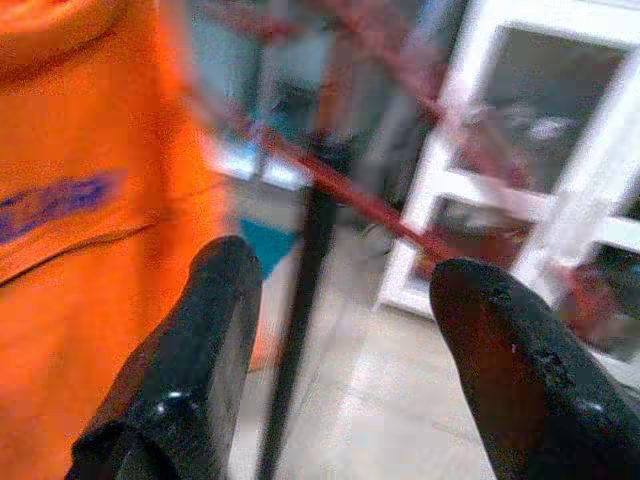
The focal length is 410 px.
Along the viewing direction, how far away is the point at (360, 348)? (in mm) Close to 1020 mm.
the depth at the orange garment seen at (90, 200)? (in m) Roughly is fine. Estimated at 0.30 m.
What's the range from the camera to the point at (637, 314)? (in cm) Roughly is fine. 95 cm, roughly.
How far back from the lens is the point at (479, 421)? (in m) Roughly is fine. 0.08 m or so.
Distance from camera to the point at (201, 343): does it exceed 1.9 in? yes
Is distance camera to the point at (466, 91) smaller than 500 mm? no
